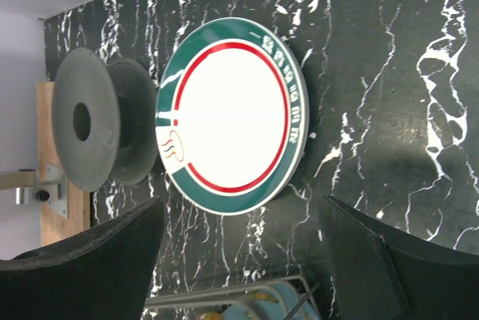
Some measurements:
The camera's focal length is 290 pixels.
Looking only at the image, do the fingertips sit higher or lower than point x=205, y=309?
Higher
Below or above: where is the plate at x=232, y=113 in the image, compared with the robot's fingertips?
Above
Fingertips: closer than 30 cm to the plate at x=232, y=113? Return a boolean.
True
